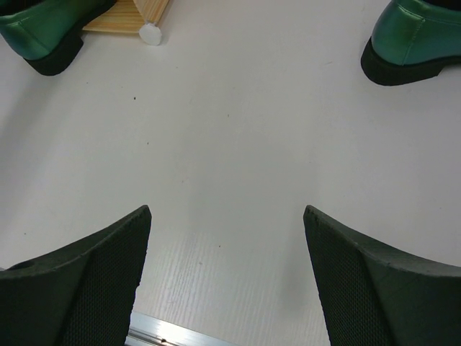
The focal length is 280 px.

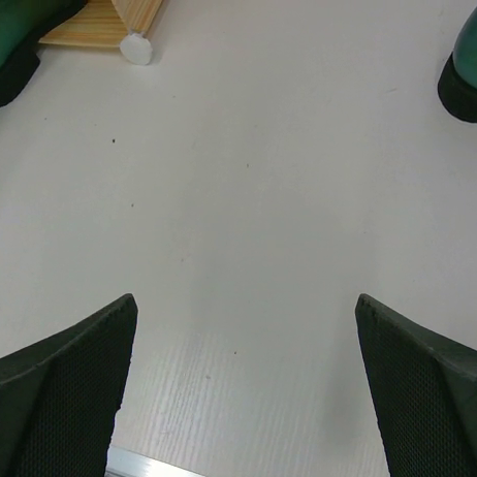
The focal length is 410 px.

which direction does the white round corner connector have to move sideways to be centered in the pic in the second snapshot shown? Right
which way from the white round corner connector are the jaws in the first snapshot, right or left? Right
